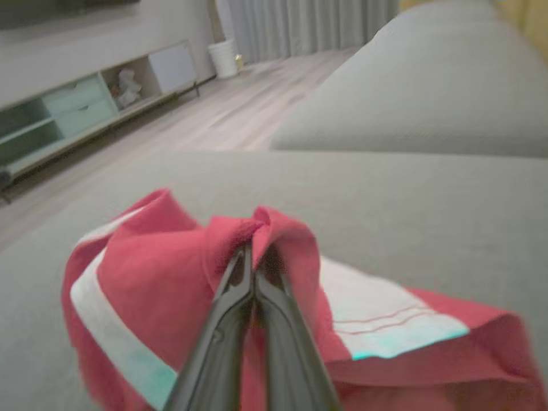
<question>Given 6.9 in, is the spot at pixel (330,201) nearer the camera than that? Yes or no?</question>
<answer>no</answer>
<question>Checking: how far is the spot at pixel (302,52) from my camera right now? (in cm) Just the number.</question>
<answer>372.0</answer>
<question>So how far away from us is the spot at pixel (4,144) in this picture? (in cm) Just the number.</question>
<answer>163.2</answer>
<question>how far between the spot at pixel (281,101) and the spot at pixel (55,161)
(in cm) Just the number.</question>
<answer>181.8</answer>
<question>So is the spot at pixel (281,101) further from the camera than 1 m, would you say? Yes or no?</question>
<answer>yes</answer>
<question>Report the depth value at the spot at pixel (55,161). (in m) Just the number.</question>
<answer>2.091</answer>
